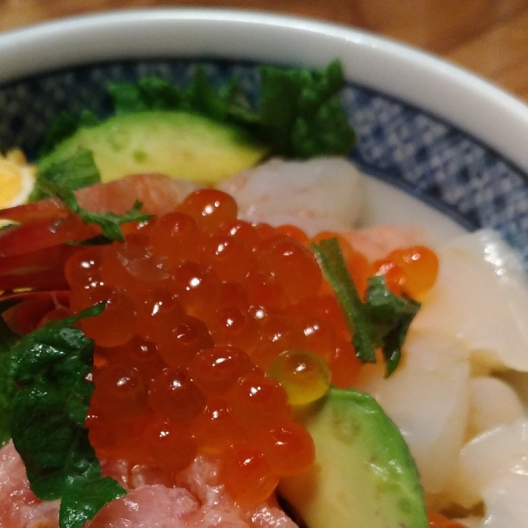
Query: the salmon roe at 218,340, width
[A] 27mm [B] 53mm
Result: [B]
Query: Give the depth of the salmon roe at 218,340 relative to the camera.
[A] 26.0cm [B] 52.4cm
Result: [A]
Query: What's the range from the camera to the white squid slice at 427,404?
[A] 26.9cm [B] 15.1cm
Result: [A]
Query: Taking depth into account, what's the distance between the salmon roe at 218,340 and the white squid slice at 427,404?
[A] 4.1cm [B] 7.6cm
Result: [A]
